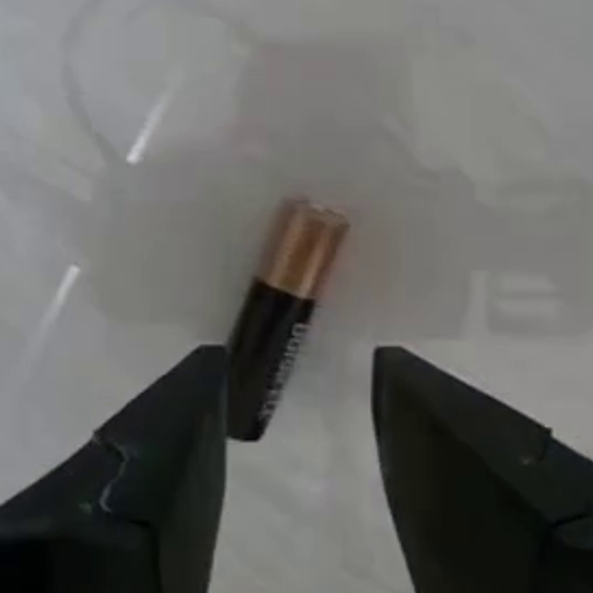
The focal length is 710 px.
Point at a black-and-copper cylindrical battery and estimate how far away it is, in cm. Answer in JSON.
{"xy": [310, 225], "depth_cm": 13.8}
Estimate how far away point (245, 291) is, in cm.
15.3
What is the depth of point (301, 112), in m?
0.144
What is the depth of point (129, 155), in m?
0.151
